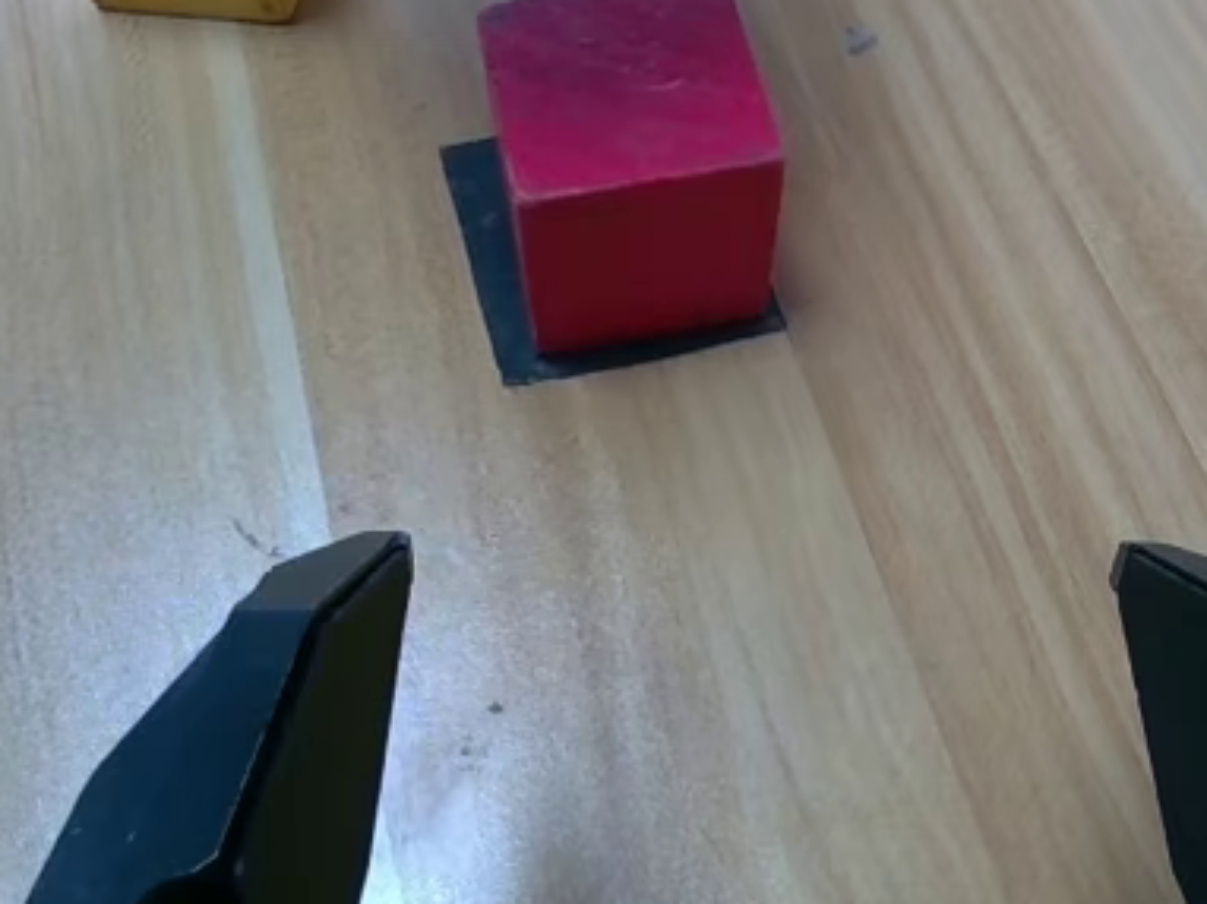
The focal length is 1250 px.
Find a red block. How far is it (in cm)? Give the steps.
Pixel: (630, 96)
Endpoints: (508, 182), (779, 134)
Apparent size = √((779 - 508)² + (182 - 134)²) = 275 px
True size ≈ 4.1 cm
Depth = focal length · true size / apparent size = 1250 · 4.1 / 275 = 18.6 cm
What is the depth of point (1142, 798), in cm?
18.0
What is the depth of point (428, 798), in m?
0.181
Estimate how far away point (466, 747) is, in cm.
18.4
